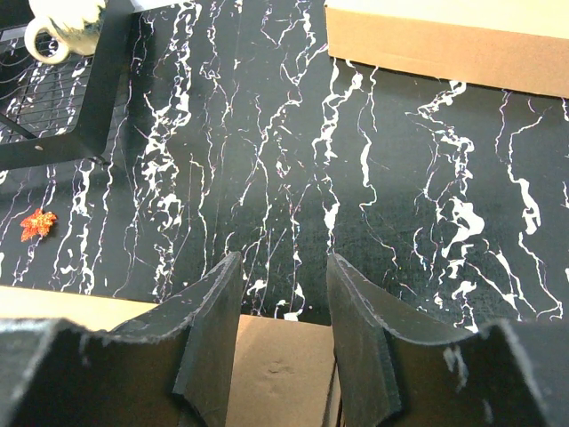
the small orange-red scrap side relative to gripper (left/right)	Left.
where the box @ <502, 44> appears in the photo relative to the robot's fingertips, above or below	Above.
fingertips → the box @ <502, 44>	305mm.
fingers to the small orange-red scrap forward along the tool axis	196mm.
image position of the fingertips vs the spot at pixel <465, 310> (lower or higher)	Higher.
